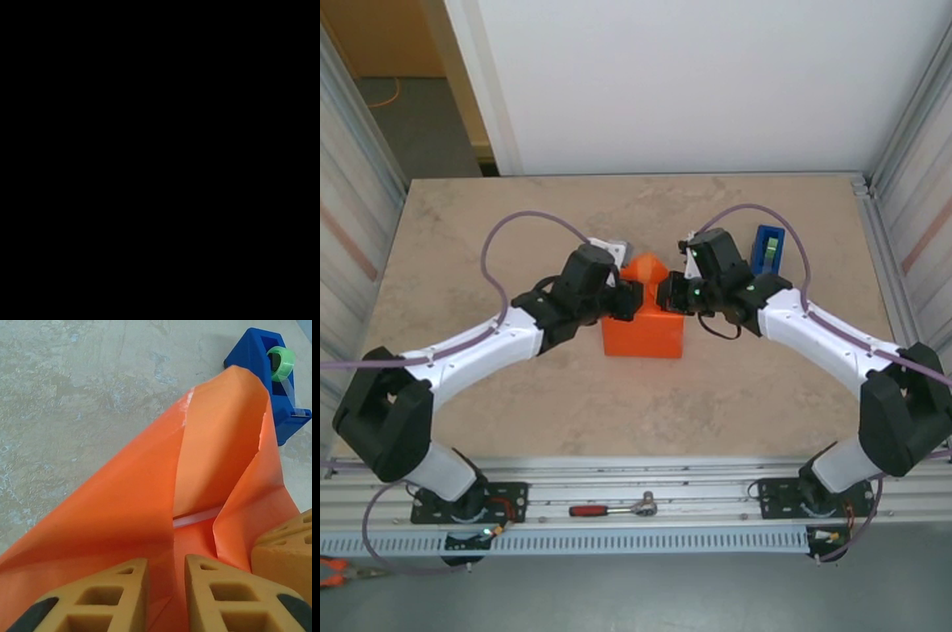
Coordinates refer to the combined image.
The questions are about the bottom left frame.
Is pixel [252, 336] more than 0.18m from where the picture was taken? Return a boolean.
True
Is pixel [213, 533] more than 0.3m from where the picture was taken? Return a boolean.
False
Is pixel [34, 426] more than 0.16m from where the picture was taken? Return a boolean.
True
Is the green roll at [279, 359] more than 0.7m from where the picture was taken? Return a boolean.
False
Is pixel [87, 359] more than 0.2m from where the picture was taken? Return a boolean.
True
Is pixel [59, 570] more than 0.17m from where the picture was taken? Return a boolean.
False
